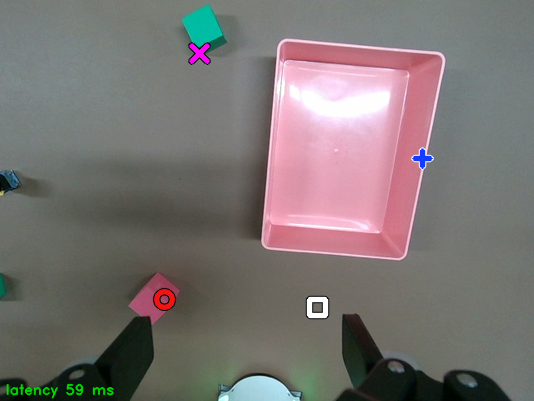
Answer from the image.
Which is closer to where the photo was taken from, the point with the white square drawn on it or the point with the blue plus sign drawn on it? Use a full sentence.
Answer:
Of the two, the point with the white square drawn on it and the point with the blue plus sign drawn on it, the one nearest the camera is the point with the blue plus sign drawn on it.
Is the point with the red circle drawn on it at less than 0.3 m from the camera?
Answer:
no
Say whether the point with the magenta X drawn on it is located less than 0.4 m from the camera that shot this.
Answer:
no
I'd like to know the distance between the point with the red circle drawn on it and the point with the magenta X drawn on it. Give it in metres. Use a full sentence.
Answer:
The distance from the point with the red circle drawn on it to the point with the magenta X drawn on it is 0.452 m.
